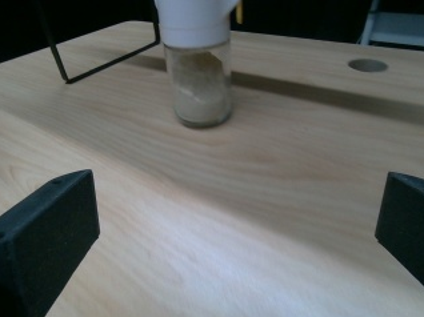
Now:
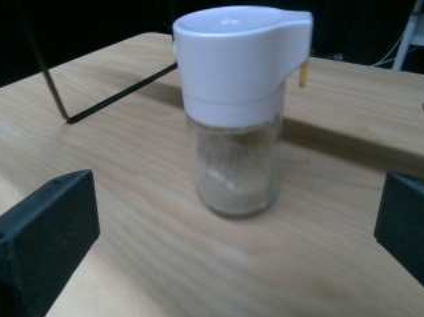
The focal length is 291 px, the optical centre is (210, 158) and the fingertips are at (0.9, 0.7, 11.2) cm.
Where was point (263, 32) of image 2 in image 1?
out of view
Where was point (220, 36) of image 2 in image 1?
out of view
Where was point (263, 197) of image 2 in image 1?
[220, 110]
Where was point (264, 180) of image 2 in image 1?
[220, 95]
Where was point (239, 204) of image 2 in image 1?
[203, 113]
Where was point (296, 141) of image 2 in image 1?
[249, 86]
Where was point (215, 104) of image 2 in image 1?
[182, 30]
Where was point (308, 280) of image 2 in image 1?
[250, 155]
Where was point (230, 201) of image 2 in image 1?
[196, 110]
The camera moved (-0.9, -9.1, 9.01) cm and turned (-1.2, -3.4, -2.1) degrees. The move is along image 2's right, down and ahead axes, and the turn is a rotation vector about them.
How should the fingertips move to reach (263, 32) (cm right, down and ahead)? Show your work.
Same point in image 1: out of view, so can't triangulate
Depth ~ 15.9 cm
Right of the camera = (x - centre x) * depth / focal length = (263 - 210) * 15.9 / 291 = 2.9 cm
Down from the camera = (y - centre y) * depth / focal length = (32 - 158) * 15.9 / 291 = -6.9 cm
Offset = (right, down, depth) - fingertips = (2.9, -6.9, 15.9) - (0.9, 0.7, 11.2) = (2.0, -7.6, 4.7) cm
Between the fingers? no
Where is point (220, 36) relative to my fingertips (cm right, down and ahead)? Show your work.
Same point in image 1: out of view, so can't triangulate
Depth ~ 15.9 cm
Right of the camera = (x - centre x) * depth / focal length = (220 - 210) * 15.9 / 291 = 0.5 cm
Down from the camera = (y - centre y) * depth / focal length = (36 - 158) * 15.9 / 291 = -6.7 cm
Offset = (right, down, depth) - fingertips = (0.5, -6.7, 15.9) - (0.9, 0.7, 11.2) = (-0.4, -7.4, 4.7) cm
Between the fingers? no
